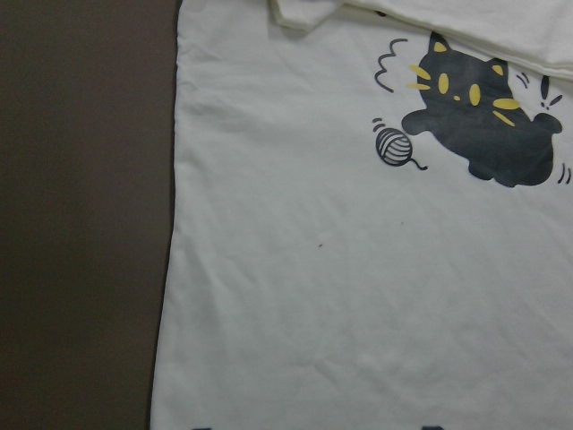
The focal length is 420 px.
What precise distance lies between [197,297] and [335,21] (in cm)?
22.9

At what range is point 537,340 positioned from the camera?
0.319 m

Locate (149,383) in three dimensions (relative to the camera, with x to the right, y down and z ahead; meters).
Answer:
(-0.078, 0.095, 0.237)

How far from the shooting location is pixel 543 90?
14.74 inches

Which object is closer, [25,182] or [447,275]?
[25,182]

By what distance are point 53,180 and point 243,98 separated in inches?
5.13

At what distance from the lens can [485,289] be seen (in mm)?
312

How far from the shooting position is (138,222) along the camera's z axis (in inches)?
9.90

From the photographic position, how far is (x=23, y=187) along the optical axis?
23.6cm

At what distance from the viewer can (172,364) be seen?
0.241 metres

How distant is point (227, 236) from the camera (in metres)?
0.265

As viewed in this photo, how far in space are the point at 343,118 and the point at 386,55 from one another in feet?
0.230

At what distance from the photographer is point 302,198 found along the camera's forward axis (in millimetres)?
285

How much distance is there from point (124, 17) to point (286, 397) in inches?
10.46

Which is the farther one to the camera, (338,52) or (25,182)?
(338,52)

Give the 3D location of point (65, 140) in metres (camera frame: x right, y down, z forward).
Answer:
(-0.132, -0.046, 0.248)

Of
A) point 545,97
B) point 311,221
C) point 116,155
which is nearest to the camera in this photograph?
point 116,155

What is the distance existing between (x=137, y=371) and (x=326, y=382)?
115 mm

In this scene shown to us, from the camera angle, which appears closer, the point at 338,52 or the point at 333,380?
the point at 333,380

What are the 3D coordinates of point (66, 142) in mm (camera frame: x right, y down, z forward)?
(-131, -44, 248)

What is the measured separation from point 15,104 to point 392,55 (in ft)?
0.869

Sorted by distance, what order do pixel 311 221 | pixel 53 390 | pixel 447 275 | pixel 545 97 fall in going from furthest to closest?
pixel 545 97
pixel 447 275
pixel 311 221
pixel 53 390

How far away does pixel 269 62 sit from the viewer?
0.297 metres
